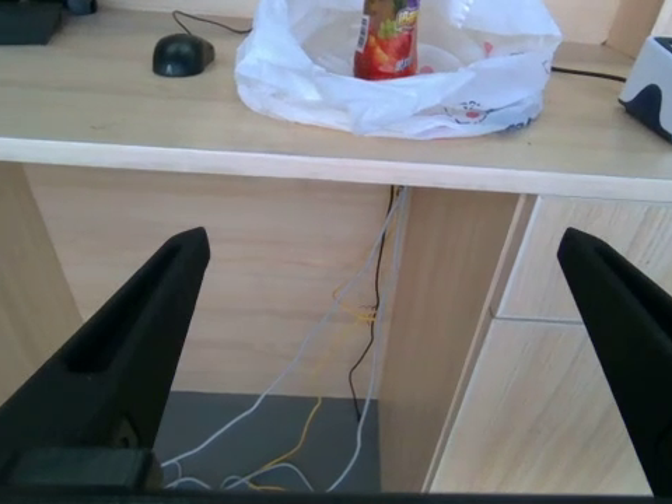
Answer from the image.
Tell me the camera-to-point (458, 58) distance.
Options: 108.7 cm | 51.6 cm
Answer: 51.6 cm
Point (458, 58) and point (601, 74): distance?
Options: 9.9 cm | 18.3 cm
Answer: 18.3 cm
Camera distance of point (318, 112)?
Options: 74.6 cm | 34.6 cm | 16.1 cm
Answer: 34.6 cm
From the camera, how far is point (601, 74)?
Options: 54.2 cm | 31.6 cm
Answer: 54.2 cm
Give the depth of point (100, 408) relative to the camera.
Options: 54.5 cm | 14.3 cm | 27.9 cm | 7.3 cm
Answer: 7.3 cm
